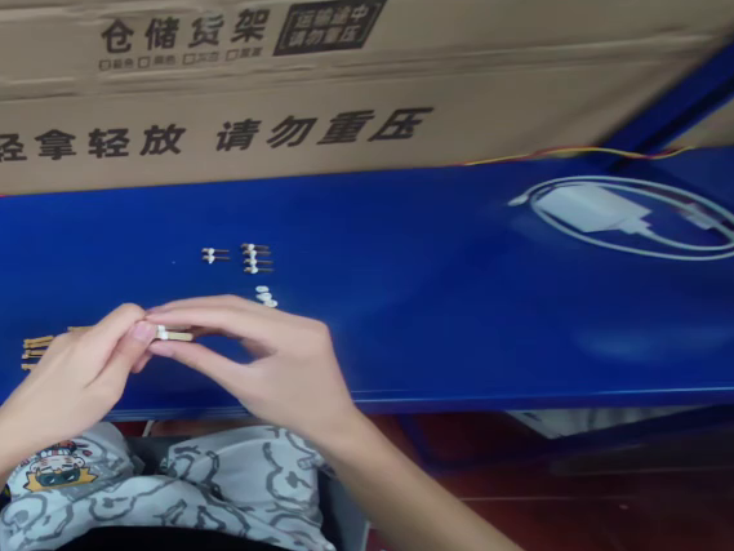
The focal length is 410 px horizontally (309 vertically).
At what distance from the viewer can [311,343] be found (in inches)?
10.06

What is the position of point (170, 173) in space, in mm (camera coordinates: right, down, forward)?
(-200, -178, 514)

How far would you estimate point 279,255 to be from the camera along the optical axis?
0.48 metres

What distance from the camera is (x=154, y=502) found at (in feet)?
1.34

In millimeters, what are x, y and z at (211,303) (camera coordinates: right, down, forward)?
(-73, 18, 252)

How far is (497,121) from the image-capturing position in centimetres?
68.1

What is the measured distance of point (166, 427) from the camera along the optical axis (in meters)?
0.84

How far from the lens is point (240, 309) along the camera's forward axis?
0.25m

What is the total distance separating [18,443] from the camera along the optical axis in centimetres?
17.3

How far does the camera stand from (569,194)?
0.66 m

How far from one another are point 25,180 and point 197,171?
21.7 cm

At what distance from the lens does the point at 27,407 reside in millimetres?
183

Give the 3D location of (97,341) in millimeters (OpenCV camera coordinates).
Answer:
(-131, 46, 212)

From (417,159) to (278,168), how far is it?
6.70 inches
